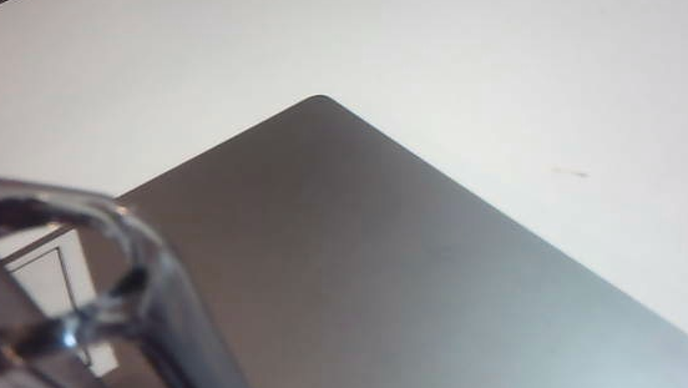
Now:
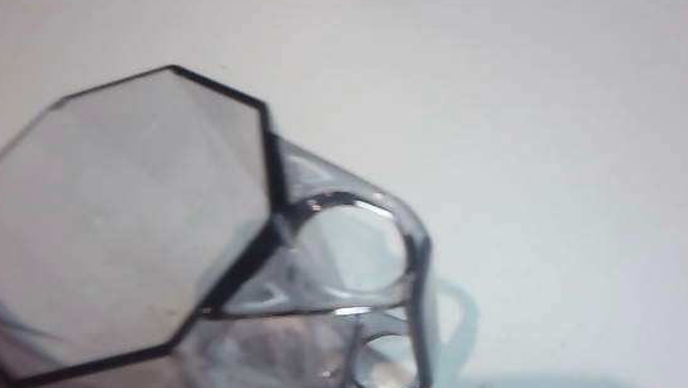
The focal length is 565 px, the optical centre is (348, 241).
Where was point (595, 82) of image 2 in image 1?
out of view
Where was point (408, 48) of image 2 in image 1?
out of view
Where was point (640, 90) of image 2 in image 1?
out of view
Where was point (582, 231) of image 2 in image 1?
out of view
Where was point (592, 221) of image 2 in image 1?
out of view
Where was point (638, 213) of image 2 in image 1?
out of view
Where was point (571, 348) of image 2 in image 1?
out of view
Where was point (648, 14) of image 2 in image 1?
out of view
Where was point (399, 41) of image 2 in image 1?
out of view
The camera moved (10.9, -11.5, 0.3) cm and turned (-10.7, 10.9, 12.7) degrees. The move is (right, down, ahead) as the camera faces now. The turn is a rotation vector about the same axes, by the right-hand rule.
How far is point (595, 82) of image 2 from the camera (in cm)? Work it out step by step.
Match in image 1: out of view, so can't triangulate
Estimated depth ≈ 23.5 cm
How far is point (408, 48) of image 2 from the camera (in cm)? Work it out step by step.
Match in image 1: out of view, so can't triangulate
Estimated depth ≈ 27.2 cm
